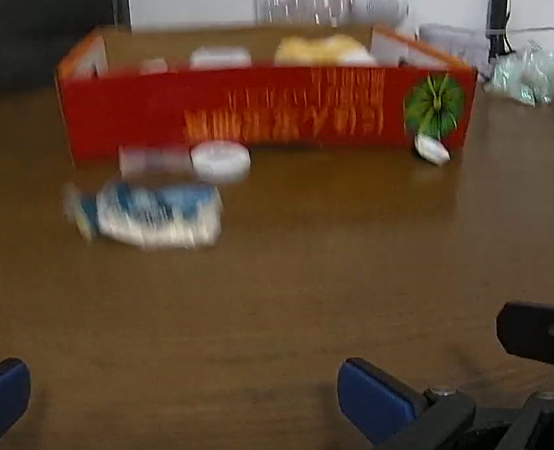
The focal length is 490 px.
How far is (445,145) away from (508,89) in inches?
10.57

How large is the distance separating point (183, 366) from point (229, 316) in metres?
0.035

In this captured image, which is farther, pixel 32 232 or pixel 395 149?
pixel 395 149

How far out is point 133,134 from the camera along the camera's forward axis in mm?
338

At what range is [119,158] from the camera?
33.9 cm

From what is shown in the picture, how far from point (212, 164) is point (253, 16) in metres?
0.421

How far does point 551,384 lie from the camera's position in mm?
183

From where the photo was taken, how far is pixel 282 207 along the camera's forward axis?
0.980 ft

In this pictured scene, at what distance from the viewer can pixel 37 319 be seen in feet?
0.655

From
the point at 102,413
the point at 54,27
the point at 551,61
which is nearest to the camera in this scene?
the point at 102,413

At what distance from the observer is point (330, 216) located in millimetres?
293

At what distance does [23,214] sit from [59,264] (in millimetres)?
69

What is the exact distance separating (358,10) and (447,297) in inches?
20.02

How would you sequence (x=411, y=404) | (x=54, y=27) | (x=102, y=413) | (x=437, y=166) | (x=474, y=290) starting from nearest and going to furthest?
(x=411, y=404)
(x=102, y=413)
(x=474, y=290)
(x=437, y=166)
(x=54, y=27)

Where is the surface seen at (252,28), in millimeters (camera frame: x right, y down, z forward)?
(-21, -223, 522)

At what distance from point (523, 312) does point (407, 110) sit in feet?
0.802

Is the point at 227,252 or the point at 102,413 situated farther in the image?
the point at 227,252

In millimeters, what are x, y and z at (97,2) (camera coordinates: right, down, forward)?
(-199, -264, 497)

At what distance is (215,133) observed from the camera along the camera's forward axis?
35.0 centimetres

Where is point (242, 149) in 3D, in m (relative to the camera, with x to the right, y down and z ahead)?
(-0.024, -0.054, 0.347)

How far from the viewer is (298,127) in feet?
1.185

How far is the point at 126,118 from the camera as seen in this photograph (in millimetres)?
330

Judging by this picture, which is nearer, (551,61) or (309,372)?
(309,372)
